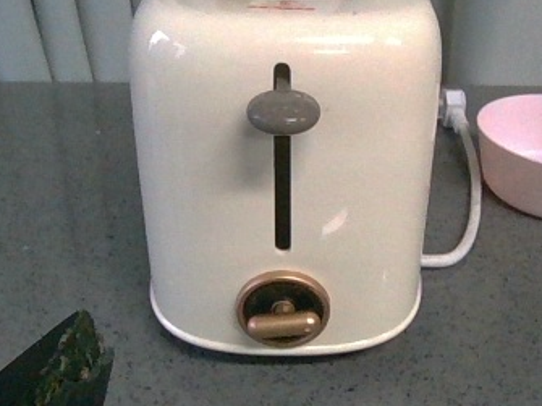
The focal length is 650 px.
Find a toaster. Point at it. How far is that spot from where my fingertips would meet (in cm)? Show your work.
Where the fingertips would meet: at (366, 301), depth ~ 10.2 cm
Toaster: at (285, 102), depth ~ 21.0 cm
Ahead = object depth - fingertip depth = 21.0 - 10.2 = 10.8 cm
Right of the fingertips ~ -1.5 cm
Down from the fingertips ~ -4.5 cm
Distance = sqrt(ahead**2 + right**2 + down**2) = sqrt(10.8**2 + (-1.5)**2 + (-4.5)**2) = 11.8 cm
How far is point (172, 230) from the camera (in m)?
0.262
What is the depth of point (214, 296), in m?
0.271
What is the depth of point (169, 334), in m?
0.316
